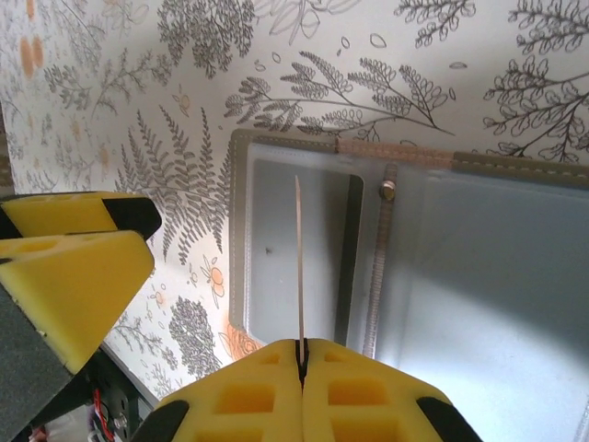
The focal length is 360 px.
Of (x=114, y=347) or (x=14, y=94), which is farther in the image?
(x=14, y=94)

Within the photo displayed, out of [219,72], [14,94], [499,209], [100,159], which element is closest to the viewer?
[499,209]

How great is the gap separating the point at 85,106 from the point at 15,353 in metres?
0.260

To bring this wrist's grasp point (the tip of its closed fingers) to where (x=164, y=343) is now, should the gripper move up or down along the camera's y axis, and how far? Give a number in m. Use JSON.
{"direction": "down", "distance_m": 0.057}

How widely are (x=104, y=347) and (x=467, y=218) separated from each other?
1.268 ft

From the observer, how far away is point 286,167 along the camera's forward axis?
153mm

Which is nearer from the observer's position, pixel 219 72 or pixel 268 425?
pixel 268 425

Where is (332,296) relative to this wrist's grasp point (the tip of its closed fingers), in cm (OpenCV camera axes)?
(1.3, -0.6, 4.8)

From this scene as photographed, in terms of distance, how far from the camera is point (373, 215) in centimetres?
12.4

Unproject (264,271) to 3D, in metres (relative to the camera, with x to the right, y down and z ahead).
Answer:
(-0.016, 0.024, 0.173)

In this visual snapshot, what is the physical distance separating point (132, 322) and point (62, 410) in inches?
5.76

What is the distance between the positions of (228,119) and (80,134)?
20.4 centimetres

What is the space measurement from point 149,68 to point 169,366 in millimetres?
211

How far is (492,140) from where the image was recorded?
10.4cm

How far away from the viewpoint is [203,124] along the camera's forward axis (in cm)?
19.3

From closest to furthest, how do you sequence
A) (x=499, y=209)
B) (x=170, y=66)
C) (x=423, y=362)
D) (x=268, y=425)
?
(x=268, y=425) → (x=499, y=209) → (x=423, y=362) → (x=170, y=66)

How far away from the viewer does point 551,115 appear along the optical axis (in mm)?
94

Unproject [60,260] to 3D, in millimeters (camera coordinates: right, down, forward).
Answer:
(-63, 11, 95)

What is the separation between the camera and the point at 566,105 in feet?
0.300

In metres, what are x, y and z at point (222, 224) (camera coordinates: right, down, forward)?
(-0.041, 0.002, 0.197)

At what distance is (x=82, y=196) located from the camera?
165 mm

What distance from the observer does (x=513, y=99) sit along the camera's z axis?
99 mm

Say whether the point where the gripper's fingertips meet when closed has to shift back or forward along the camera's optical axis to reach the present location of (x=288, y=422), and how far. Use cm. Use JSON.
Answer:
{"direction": "back", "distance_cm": 3.7}

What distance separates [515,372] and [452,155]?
66mm

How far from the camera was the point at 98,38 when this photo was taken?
0.841ft

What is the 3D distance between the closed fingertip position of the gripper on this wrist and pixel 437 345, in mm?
50

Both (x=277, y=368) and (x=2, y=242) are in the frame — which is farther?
(x=2, y=242)
